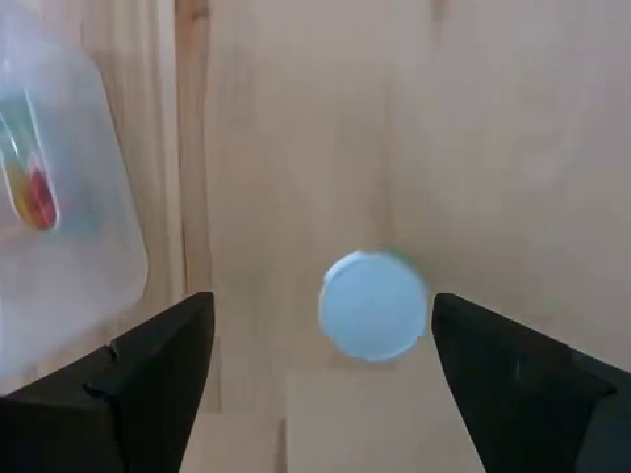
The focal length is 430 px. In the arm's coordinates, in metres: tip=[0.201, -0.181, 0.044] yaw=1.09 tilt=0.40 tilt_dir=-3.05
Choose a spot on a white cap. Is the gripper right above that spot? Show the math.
White cap: at (373, 296)
Going straight down, the gripper lands at: (332, 314)
Error right in the picture ≈ 0.011 m
Error up in the picture ≈ 0.006 m
Picture right, in the arm's axes = (cos(yaw), sin(yaw)) = (cos(1.09), sin(1.09)) = (0.462, 0.887)
Picture up, in the arm's axes = (-sin(yaw), cos(yaw)) = (-0.887, 0.462)
Move = error right × picture right + error up × picture up = 0.011 × (0.462, 0.887) + 0.006 × (-0.887, 0.462) = (0.000, 0.013) m
Target = tip + move = (0.201, -0.181) + (0.000, 0.013) = (0.201, -0.168) m
Distance to move = √(0.000² + 0.013²) = 0.013 m
Lined up (within 0.02 m)? 0.013 < 0.02, so yes
